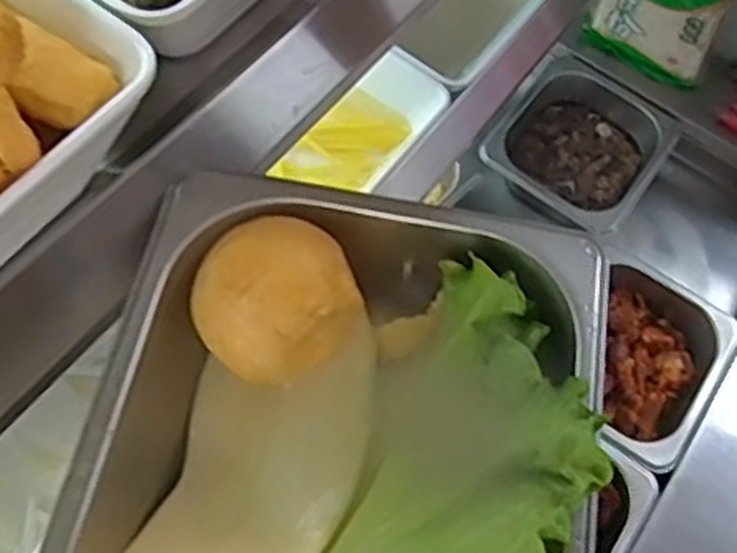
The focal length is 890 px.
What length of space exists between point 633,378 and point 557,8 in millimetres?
419

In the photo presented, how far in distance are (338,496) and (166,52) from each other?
7.50 inches

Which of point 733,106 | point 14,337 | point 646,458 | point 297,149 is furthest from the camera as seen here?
point 733,106

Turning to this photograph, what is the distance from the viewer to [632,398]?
0.829 metres

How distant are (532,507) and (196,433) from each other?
5.63 inches

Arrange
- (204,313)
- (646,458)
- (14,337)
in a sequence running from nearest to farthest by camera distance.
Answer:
(204,313)
(14,337)
(646,458)

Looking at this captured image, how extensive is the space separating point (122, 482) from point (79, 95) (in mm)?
151

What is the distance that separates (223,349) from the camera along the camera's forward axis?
0.332 m

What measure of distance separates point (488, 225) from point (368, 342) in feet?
0.224

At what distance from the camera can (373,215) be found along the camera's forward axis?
357 mm

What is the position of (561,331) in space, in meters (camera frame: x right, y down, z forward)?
(0.075, 0.021, 0.343)

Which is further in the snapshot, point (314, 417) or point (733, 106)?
point (733, 106)

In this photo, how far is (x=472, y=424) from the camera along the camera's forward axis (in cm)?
32.8

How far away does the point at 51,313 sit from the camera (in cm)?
69.0

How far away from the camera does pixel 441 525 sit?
0.307m

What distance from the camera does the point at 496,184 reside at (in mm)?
918

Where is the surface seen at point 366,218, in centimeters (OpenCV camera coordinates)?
(0.0, -2.3, 35.8)

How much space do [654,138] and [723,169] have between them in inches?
3.37

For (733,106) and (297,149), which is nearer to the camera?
(297,149)

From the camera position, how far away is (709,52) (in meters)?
0.920

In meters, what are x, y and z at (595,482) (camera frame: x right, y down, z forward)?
(0.075, 0.068, 0.294)

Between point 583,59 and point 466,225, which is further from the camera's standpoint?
point 583,59

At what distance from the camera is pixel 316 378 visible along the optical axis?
362 mm
